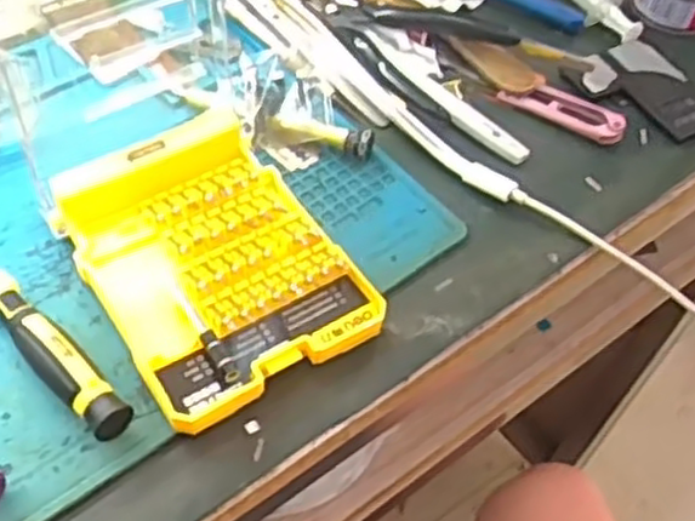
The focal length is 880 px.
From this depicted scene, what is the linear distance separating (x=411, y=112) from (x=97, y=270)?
186 millimetres

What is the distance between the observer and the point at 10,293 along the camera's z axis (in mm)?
380

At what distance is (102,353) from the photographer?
1.258 feet

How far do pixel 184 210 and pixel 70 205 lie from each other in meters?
0.052

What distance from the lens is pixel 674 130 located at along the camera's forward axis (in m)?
0.480

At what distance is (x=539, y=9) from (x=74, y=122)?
0.916 ft

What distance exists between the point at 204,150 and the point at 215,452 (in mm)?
147

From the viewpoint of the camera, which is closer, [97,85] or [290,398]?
[290,398]

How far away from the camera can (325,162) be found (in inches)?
17.88

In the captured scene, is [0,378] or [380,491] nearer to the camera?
[0,378]

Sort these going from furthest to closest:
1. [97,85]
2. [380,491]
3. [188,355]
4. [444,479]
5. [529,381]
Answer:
1. [444,479]
2. [529,381]
3. [380,491]
4. [97,85]
5. [188,355]

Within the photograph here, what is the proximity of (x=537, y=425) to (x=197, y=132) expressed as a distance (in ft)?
2.599

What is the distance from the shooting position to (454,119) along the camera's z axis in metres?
0.475

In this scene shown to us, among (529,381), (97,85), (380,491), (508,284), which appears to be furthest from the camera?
(529,381)

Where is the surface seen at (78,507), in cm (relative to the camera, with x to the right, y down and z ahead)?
(-10.5, 9.6, 34.1)

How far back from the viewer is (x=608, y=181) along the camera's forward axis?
1.534 ft

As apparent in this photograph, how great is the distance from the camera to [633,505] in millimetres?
1173

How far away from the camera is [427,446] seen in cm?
53.6

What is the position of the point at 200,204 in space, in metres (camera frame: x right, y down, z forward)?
(-0.068, -0.026, 0.409)

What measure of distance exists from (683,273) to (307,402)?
39.1 cm

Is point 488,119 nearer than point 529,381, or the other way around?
point 488,119

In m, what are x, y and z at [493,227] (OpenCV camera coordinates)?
(0.072, -0.016, 0.437)

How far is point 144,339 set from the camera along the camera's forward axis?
36.7 centimetres
